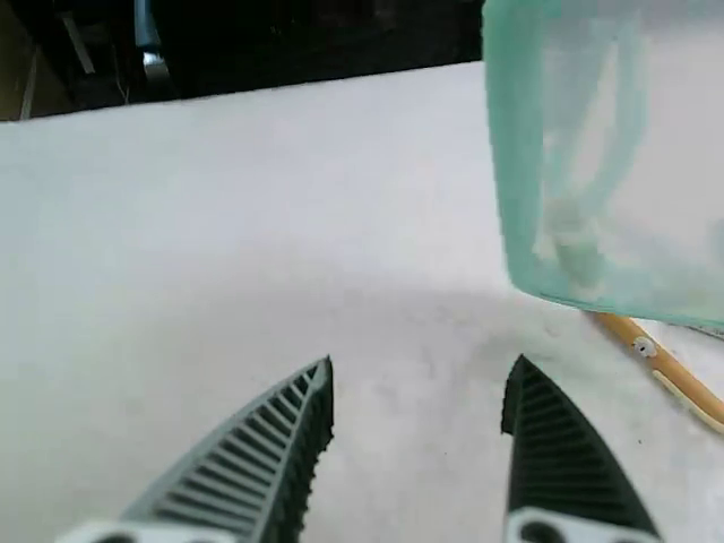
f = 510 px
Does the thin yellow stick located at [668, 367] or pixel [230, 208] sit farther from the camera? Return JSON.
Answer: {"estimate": "pixel [230, 208]"}
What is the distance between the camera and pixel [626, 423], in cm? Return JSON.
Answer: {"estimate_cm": 25}
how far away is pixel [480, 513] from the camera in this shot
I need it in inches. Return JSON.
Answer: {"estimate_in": 9}
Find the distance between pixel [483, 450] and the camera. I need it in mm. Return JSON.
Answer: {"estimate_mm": 250}
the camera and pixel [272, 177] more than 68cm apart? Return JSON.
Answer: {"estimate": false}
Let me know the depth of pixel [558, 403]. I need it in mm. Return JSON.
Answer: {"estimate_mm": 106}
